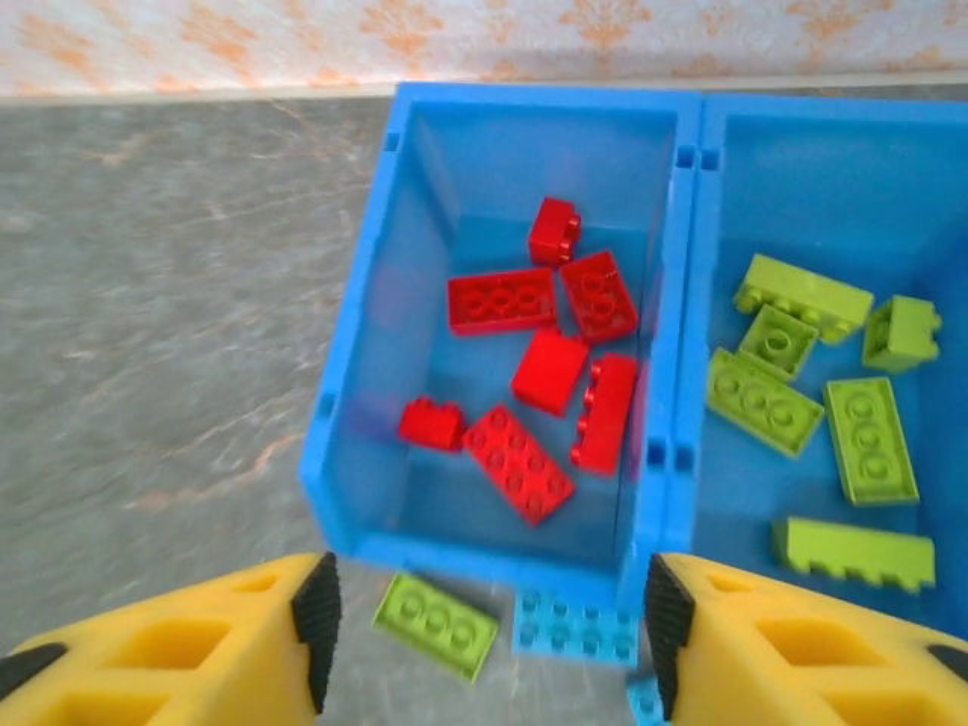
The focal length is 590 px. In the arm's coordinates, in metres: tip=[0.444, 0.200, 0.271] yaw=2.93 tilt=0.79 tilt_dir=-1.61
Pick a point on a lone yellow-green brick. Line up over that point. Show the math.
Lone yellow-green brick: at (436, 625)
Where the gripper would land: (564, 563)
Error right in the image ≈ -0.073 m
Error up in the image ≈ -0.032 m
Image right, in the arm's axes = (cos(yaw), sin(yaw)) = (cos(2.93), sin(2.93)) = (-0.978, 0.210)
Image up, in the arm's axes = (-sin(yaw), cos(yaw)) = (-0.210, -0.978)
Move = error right · image right + error up · image up = -0.073 · (-0.978, 0.210) + (-0.032) · (-0.210, -0.978) = (0.078, 0.016) m
Target = tip + move = (0.444, 0.200) + (0.078, 0.016) = (0.522, 0.216) m
Length of the move = √(0.078² + 0.016²) = 0.080 m
Lined up before the move (within 0.02 m)? 0.080 ≥ 0.02, so no
